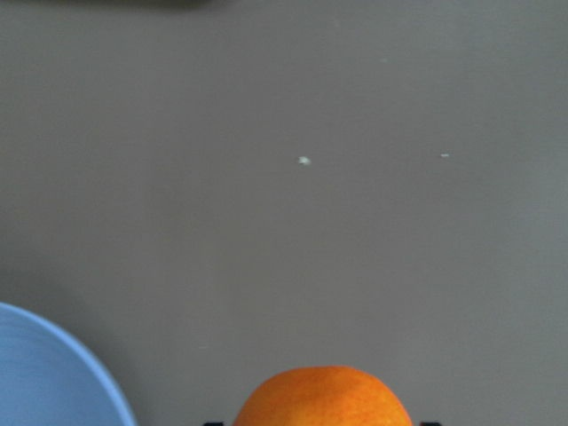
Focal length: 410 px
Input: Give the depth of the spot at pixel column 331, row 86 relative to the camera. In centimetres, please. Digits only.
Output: 25.1
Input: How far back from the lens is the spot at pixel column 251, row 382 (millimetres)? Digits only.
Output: 250
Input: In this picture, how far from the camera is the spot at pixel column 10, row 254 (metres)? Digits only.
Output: 0.278
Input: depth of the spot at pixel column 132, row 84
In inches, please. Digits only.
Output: 10.7
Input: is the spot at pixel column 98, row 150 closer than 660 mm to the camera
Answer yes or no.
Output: Yes.
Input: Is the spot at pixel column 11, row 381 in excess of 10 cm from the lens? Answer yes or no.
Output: Yes.
